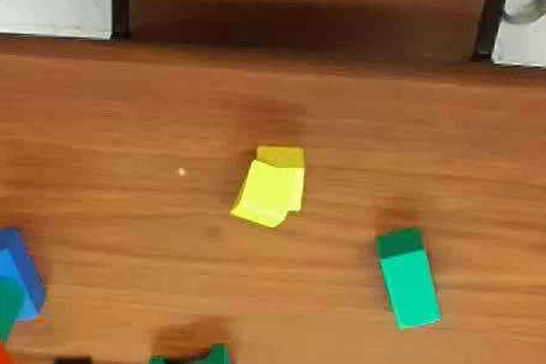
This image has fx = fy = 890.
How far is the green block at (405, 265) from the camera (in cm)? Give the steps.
True size ≈ 6.7 cm
Edge pixels: (396, 231), (421, 325)
Size in pixels = √((421 − 396)² + (325 − 231)²) = 97 px
Distance = focal length × true size / size in pixels = 890 × 6.7 / 97 = 61.5 cm
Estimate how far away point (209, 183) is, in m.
0.585
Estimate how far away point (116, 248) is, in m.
0.619
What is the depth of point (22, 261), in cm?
60.9
